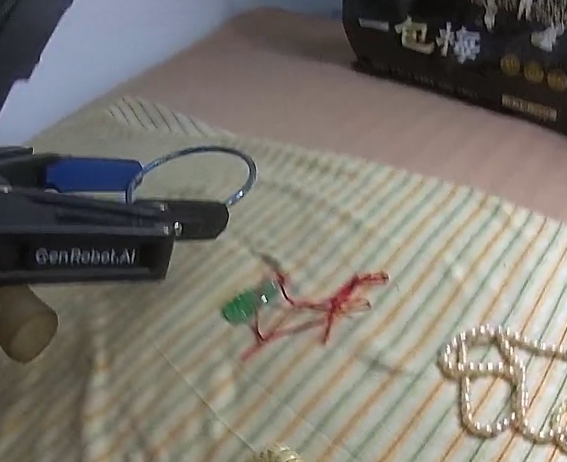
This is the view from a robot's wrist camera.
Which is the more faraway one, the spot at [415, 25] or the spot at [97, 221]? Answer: the spot at [415, 25]
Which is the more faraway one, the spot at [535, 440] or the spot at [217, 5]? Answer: the spot at [217, 5]
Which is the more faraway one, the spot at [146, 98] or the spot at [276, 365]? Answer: the spot at [146, 98]
